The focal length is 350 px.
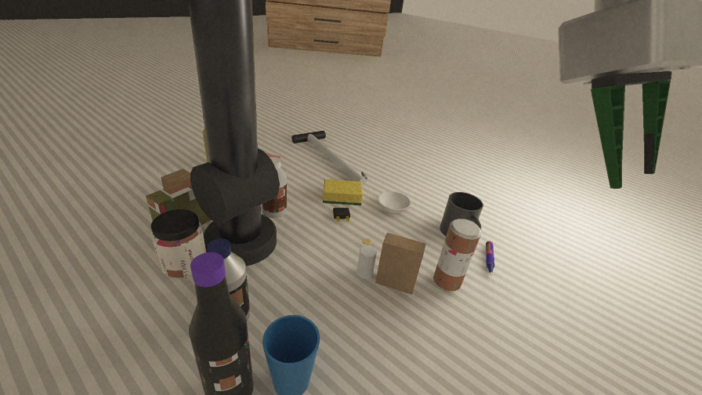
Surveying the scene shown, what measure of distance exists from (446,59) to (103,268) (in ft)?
8.142

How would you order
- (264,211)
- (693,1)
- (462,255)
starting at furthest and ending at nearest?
1. (264,211)
2. (462,255)
3. (693,1)

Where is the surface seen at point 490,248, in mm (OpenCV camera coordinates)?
(294, 108, 733)

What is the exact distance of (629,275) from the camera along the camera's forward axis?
2.389ft

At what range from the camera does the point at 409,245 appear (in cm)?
58.7

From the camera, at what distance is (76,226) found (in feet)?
2.262

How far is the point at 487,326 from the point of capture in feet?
1.918

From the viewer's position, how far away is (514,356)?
54.2 cm

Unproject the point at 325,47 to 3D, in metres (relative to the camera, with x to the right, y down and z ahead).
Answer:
(-0.168, -0.990, 2.289)

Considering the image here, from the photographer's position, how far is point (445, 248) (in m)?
0.607

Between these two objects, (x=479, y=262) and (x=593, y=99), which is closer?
(x=593, y=99)

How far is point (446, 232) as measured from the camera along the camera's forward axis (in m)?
0.774

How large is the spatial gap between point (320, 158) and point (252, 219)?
1.445 feet

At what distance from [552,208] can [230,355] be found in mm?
877

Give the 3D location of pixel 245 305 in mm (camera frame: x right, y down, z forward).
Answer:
(-160, 164, 527)

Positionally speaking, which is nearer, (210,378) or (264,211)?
(210,378)

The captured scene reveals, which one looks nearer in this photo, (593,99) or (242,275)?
(593,99)

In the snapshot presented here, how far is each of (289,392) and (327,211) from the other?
0.428m

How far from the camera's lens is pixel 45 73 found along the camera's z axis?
4.685ft

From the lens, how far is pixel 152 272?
612 millimetres

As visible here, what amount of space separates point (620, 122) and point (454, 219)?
538mm

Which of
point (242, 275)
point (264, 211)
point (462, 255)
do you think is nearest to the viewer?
point (242, 275)

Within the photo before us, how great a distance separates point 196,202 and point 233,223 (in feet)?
0.436
